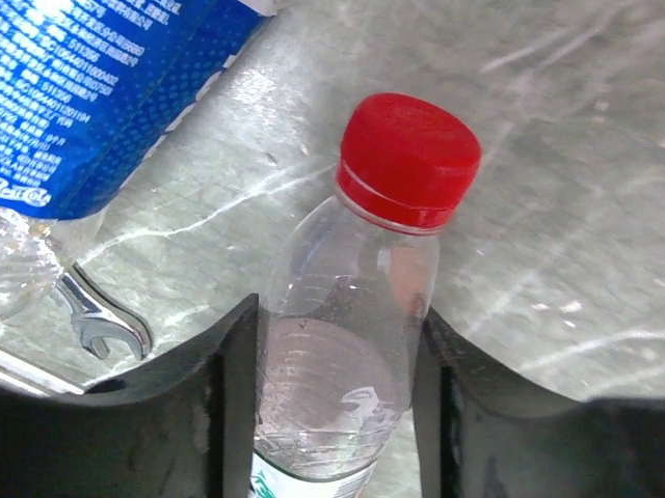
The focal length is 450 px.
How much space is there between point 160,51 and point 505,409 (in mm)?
95

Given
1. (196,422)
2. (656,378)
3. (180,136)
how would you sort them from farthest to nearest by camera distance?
(656,378)
(180,136)
(196,422)

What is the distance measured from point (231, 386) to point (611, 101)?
13.6 centimetres

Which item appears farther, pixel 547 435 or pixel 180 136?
pixel 180 136

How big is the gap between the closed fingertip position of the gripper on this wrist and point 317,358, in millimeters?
24

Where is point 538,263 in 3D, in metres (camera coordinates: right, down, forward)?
(0.080, 0.005, 0.170)

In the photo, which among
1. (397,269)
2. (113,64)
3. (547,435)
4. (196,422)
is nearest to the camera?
(547,435)

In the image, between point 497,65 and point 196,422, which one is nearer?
point 196,422

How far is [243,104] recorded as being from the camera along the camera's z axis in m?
0.15

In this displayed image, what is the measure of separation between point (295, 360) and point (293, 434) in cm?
2.3

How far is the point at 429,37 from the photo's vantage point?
0.429 ft

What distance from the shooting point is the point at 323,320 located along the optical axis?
13.1 cm

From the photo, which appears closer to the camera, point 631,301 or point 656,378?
point 631,301

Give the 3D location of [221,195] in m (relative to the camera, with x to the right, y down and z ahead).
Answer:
(-0.041, -0.020, 0.171)

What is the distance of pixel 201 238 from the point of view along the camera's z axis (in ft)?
0.60

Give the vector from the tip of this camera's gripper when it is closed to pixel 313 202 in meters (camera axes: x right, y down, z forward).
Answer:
(-0.010, -0.036, 0.018)

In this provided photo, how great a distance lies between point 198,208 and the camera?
17.6 centimetres

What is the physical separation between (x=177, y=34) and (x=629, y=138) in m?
0.14

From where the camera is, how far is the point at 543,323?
7.31 inches

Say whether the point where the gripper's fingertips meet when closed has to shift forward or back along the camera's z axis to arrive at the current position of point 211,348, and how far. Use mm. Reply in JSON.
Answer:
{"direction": "back", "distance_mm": 52}

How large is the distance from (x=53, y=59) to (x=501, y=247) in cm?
14.7

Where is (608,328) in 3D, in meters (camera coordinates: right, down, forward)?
(0.118, 0.034, 0.183)

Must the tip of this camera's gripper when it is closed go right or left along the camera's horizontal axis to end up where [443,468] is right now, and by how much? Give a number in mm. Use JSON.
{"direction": "right", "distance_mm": 17}

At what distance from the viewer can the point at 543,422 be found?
4.2 centimetres

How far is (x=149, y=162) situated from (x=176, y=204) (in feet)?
0.06

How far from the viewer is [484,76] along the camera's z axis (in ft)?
0.44

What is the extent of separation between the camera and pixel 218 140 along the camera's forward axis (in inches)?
6.23
